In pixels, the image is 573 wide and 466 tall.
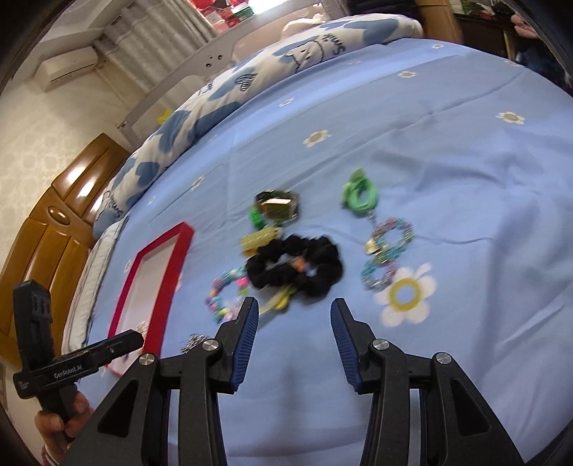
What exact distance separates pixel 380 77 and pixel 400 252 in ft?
1.583

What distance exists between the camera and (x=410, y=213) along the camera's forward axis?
0.178 meters

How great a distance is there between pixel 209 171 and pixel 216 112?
0.418 m

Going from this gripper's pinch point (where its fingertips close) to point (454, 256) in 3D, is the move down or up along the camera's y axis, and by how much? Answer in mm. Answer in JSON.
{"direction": "up", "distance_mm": 29}

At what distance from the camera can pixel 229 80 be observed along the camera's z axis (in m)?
0.715

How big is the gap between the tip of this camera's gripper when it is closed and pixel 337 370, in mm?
60

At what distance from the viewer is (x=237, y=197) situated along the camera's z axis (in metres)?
0.358

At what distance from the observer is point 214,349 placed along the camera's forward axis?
0.245 ft

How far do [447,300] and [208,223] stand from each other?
0.356 meters

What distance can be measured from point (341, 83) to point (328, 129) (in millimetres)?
267

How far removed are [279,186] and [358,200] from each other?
13.6 cm

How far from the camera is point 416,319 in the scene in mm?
126

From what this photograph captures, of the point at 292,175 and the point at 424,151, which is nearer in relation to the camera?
the point at 424,151

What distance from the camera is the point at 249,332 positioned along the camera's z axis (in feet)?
0.321

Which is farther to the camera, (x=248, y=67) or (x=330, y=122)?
(x=248, y=67)

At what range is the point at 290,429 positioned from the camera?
4.68 inches

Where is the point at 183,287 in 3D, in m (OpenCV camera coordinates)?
(-0.162, 0.062, 0.299)

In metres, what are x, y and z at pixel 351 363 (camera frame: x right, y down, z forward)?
(0.024, 0.047, 0.078)

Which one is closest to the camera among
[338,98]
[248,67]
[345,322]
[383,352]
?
[383,352]

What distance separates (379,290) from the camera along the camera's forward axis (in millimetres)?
155

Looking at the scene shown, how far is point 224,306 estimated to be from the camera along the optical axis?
0.765 ft

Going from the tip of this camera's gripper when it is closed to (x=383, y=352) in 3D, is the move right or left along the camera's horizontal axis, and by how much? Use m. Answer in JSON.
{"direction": "right", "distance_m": 0.034}

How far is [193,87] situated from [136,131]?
24.65 inches

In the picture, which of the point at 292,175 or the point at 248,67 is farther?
the point at 248,67

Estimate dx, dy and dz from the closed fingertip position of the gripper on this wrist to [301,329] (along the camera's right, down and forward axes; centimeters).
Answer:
(0.7, 3.2, 4.3)

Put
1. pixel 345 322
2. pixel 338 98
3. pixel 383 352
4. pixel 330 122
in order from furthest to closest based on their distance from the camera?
1. pixel 338 98
2. pixel 330 122
3. pixel 345 322
4. pixel 383 352

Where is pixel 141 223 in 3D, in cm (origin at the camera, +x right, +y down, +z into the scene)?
(-51.8, -7.9, 63.1)
